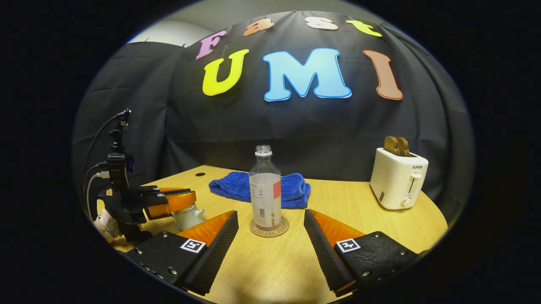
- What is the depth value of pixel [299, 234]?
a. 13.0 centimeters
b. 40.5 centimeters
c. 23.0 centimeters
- c
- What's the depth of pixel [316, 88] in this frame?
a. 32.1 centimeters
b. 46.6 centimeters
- b
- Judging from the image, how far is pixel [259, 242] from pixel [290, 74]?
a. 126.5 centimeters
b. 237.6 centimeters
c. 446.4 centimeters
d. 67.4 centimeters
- d
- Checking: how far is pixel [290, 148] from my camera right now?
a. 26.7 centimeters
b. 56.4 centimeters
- b
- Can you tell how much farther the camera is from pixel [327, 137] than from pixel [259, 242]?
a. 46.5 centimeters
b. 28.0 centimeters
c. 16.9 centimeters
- b
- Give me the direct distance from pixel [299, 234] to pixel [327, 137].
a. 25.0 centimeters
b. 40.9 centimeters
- b
